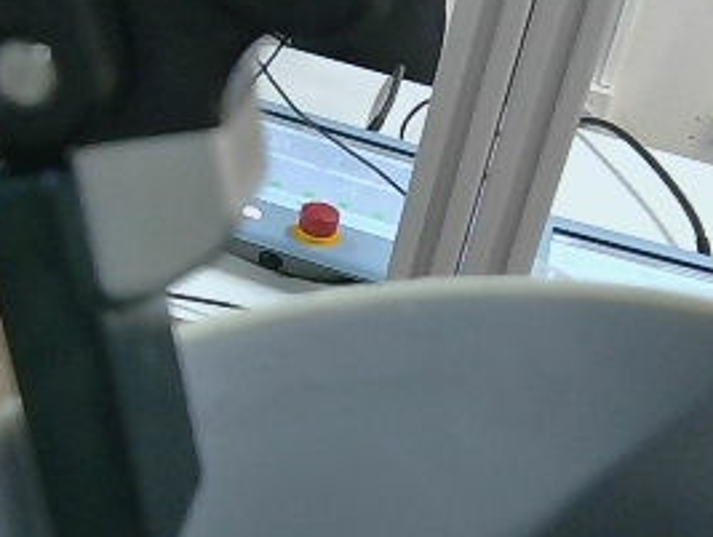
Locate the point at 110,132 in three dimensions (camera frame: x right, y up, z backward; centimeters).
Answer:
(-2.0, 1.1, -9.9)

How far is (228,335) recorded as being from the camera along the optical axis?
0.445 ft

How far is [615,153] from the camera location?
120.8 cm

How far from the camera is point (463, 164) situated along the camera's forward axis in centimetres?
52.1

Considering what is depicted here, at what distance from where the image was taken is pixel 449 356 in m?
0.140

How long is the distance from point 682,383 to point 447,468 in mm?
29

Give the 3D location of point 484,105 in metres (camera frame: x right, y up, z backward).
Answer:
(0.053, 0.067, -0.507)

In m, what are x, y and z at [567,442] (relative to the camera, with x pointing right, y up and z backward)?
(0.024, -0.020, -0.139)

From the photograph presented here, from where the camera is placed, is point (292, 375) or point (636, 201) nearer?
point (292, 375)

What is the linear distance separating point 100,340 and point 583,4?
0.406 meters

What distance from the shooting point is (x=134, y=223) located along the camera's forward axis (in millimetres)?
102

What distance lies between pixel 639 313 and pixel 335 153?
88.1 centimetres

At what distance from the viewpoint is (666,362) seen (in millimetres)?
132

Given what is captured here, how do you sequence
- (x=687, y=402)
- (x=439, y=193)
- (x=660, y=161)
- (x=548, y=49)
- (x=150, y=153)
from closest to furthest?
(x=150, y=153) → (x=687, y=402) → (x=548, y=49) → (x=439, y=193) → (x=660, y=161)

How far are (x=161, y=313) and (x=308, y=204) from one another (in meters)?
0.767

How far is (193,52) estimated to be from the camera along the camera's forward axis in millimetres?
98

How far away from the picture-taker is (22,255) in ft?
0.337

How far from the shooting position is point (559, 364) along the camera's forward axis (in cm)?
13.8

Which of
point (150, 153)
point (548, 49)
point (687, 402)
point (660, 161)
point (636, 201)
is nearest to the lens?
point (150, 153)

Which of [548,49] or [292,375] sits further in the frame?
[548,49]

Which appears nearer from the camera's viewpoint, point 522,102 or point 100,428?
point 100,428
